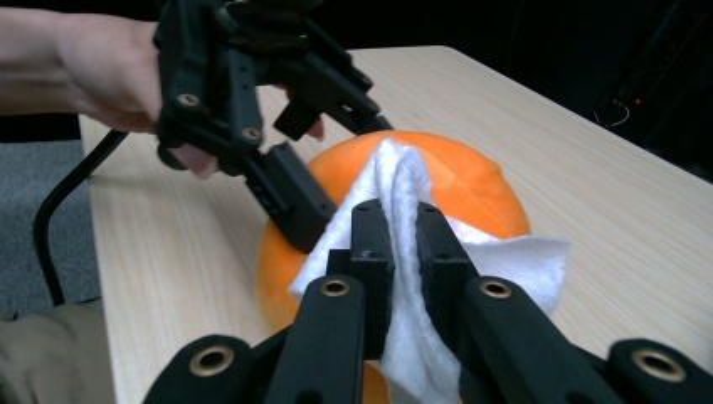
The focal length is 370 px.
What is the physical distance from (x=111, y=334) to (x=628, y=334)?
32.2 centimetres

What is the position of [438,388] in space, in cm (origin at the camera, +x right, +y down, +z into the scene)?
(1.6, 3.6, 7.1)

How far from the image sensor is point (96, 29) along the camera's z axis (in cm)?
17.8

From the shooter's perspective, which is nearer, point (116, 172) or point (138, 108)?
point (138, 108)

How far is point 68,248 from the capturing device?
1043mm

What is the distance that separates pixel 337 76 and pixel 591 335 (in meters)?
0.232

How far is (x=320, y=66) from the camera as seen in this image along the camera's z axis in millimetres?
185

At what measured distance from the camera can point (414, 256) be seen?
0.287ft

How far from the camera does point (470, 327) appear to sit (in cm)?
6.4

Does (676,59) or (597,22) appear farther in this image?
(676,59)

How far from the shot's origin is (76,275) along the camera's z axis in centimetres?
98.1

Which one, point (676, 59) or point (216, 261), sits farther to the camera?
point (676, 59)

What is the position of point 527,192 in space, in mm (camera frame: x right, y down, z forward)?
(170, -9, 361)

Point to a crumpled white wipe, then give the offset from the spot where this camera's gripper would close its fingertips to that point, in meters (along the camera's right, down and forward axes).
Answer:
[507, 260], offset (0.030, 0.008, -0.018)

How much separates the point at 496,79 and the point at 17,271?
1.260 m

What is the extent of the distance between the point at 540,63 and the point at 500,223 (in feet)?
5.507

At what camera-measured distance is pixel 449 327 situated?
0.077 meters

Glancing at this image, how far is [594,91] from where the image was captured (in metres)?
1.463
